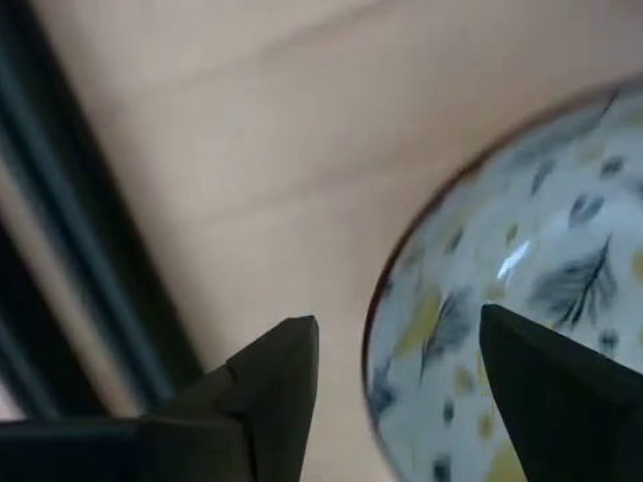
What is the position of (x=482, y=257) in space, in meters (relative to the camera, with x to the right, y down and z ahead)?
(0.047, 0.005, 0.124)

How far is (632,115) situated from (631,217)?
0.091ft

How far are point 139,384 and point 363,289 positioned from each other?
0.086 m

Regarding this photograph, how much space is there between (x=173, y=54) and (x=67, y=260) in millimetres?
73

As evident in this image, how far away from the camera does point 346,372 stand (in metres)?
0.149

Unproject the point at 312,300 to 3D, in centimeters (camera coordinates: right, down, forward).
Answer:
(-0.3, 1.9, 14.2)

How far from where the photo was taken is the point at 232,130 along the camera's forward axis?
0.421ft

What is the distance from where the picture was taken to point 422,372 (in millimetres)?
137

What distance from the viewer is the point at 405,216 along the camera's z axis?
12.5cm

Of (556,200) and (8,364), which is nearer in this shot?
(556,200)

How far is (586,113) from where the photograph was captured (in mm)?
104

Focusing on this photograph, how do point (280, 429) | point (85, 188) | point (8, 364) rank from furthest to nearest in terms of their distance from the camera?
point (8, 364) > point (85, 188) > point (280, 429)

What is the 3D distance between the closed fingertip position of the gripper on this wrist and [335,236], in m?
0.036

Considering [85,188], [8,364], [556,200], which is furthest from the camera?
[8,364]

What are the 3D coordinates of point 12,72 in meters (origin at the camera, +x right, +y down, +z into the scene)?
(-0.085, -0.047, 0.127)

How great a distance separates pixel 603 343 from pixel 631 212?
41mm

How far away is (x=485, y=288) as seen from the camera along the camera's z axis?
126mm

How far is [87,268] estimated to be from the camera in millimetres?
143

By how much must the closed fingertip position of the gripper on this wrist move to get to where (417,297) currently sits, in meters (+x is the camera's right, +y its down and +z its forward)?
(0.011, -0.003, 0.023)

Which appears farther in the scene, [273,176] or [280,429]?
[273,176]

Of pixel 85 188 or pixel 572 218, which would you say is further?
pixel 85 188

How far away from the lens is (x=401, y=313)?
133 mm

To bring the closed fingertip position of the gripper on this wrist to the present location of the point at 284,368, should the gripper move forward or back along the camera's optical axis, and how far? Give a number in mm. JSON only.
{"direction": "back", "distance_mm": 33}

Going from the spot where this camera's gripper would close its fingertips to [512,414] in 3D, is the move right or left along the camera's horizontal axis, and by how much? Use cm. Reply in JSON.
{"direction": "right", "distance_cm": 2.0}

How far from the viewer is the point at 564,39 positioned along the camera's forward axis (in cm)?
10.2

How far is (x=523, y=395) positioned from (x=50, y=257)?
14.7 cm
